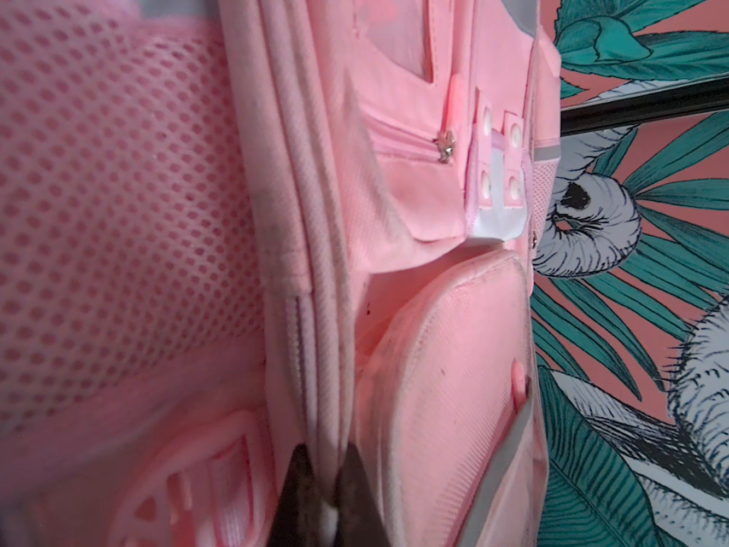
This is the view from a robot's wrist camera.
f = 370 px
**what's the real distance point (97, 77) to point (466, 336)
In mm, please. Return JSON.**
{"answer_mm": 142}

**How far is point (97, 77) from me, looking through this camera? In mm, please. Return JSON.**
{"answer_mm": 54}

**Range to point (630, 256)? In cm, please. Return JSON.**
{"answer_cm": 58.0}

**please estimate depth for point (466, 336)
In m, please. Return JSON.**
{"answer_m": 0.156}

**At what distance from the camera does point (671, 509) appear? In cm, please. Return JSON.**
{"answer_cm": 54.9}

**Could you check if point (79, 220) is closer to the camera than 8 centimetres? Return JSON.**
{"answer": true}

